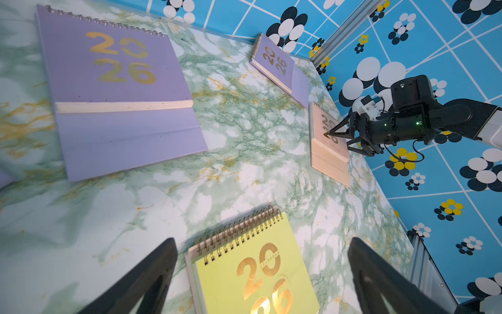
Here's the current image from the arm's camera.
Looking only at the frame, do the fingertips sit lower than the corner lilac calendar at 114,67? yes
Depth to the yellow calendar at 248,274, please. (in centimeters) 21.9
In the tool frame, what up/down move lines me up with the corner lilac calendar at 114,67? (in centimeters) up by 7.2
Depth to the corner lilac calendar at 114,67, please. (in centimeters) 23.5
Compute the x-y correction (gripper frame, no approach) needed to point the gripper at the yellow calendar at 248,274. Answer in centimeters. left by 1.4, down by 14.3
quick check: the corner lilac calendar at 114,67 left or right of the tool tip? left
